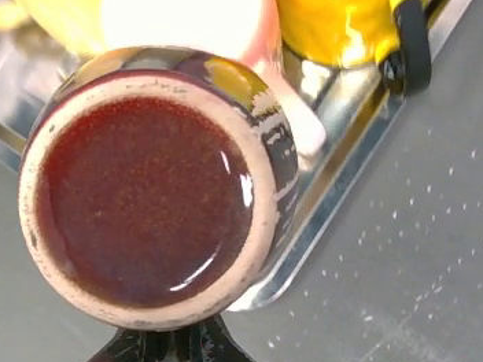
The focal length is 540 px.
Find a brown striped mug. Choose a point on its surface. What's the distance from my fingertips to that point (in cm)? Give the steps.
Where the fingertips would meet: at (178, 304), depth ~ 14.9 cm
Brown striped mug: at (159, 178), depth ~ 8.6 cm
Forward = object depth - fingertip depth = 8.6 - 14.9 = -6.3 cm
Right of the fingertips ~ -0.1 cm
Down from the fingertips ~ -2.8 cm
Total distance = sqrt(forward**2 + right**2 + down**2) = sqrt((-6.3)**2 + (-0.1)**2 + (-2.8)**2) = 6.9 cm
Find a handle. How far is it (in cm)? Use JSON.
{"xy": [406, 69], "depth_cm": 25.5}
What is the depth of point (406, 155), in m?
0.304
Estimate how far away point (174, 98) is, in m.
0.082
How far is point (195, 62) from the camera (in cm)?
8.9
